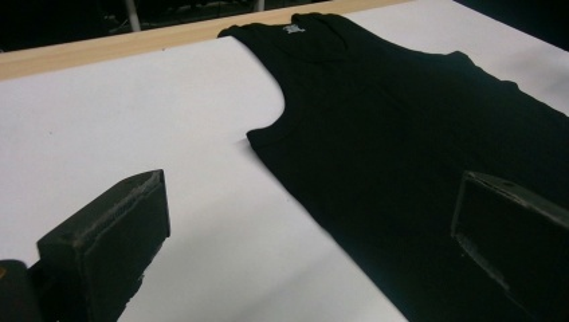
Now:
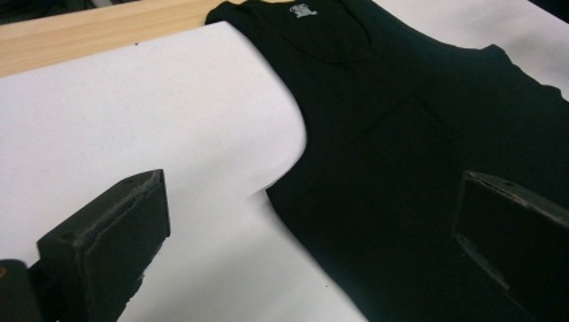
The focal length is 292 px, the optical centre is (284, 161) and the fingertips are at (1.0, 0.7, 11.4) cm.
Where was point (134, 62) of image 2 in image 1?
[161, 60]
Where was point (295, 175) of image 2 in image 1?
[272, 129]
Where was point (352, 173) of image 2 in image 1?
[318, 131]
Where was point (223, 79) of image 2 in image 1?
[225, 71]
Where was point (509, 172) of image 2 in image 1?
[459, 141]
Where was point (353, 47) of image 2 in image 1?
[331, 51]
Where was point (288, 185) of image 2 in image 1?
[265, 134]
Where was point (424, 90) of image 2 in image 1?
[388, 80]
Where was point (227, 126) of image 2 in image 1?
[224, 99]
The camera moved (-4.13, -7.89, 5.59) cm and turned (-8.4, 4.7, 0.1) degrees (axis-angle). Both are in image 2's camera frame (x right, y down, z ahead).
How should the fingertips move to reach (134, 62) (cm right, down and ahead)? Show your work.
Match in image 1: (161, 60)
Lens distortion: small
Corrected for the turn = (161, 60) rotated by (8.4, -4.7, -0.1) degrees = (122, 4)
Shift in y = 4 - 62 = -58 px
Pixels from centre = 4 - 161 = -157 px
Depth = (focal length · move down - pixels from centre · move ahead) / shift = (292 · (-7.89) - (-157) · 5.59) / (-58) = (-2303.88 - (-877.63)) / (-58) = -1426.25 / (-58) = 24.6 cm
Right of the camera = (x - centre x) · depth / focal length = (134 - 284) · 24.6 / 292 = -12.6 cm
Down from the camera = (y - centre y) · depth / focal length = (62 - 161) · 24.6 / 292 = -8.3 cm
From the fingertips = (right, down, depth) - fingertips = (-12.6, -8.3, 24.6) - (1.0, 0.7, 11.4) = (-13.6, -9.0, 13.2) cm
If I closed now, would that point be between the fingertips? no
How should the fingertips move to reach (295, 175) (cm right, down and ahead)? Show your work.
Match in image 1: (272, 129)
Lens distortion: small
Corrected for the turn = (272, 129) rotated by (8.4, -4.7, -0.1) degrees = (247, 84)
Shift in y = 84 - 175 = -91 px
Pixels from centre = 84 - 161 = -77 px
Depth = (focal length · move down - pixels from centre · move ahead) / shift = (292 · (-7.89) - (-77) · 5.59) / (-91) = (-2303.88 - (-430.43)) / (-91) = -1873.45 / (-91) = 20.6 cm
Right of the camera = (x - centre x) · depth / focal length = (295 - 284) · 20.6 / 292 = 0.8 cm
Down from the camera = (y - centre y) · depth / focal length = (175 - 161) · 20.6 / 292 = 1.0 cm
From the fingertips = (right, down, depth) - fingertips = (0.8, 1.0, 20.6) - (1.0, 0.7, 11.4) = (-0.2, 0.3, 9.2) cm
If I closed now, would that point be between the fingertips? no
